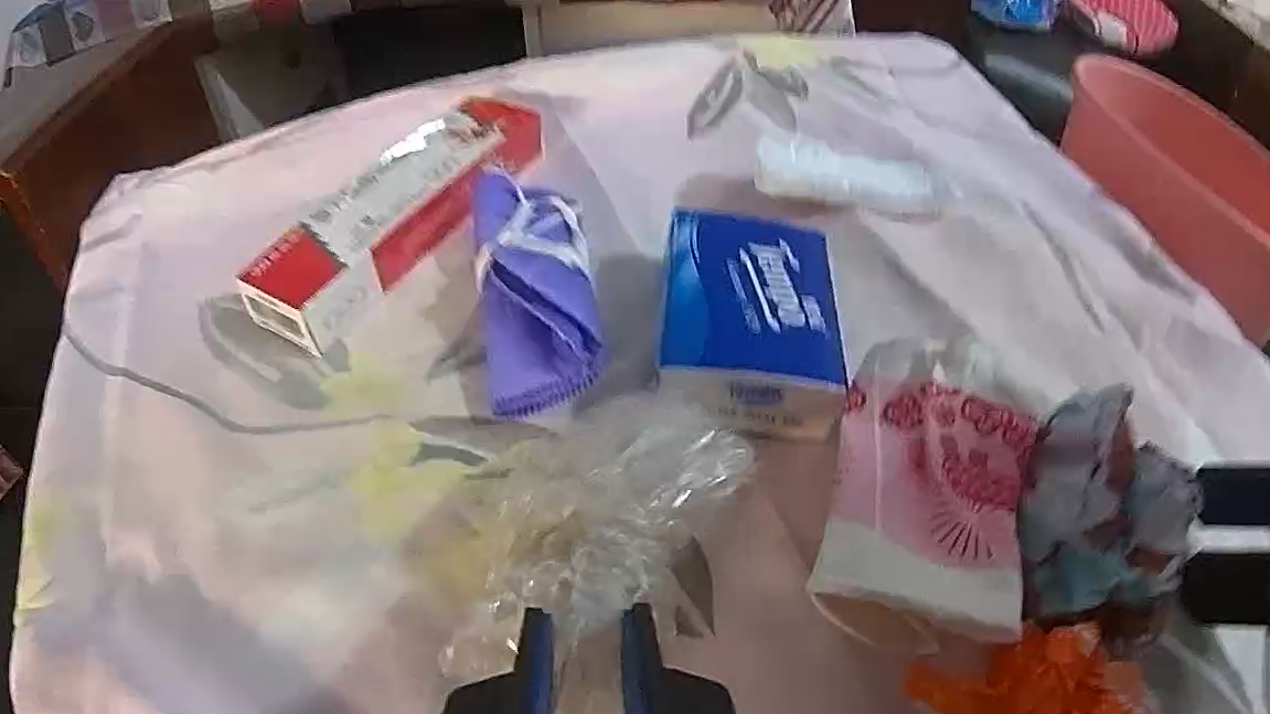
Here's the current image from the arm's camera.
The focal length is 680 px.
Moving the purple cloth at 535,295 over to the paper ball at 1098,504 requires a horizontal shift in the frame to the right.
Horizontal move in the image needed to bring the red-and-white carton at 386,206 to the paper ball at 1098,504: right.
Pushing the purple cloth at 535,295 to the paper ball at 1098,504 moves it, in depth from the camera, closer
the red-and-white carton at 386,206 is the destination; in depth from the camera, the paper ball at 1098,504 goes farther
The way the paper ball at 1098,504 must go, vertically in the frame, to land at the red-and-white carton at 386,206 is up.
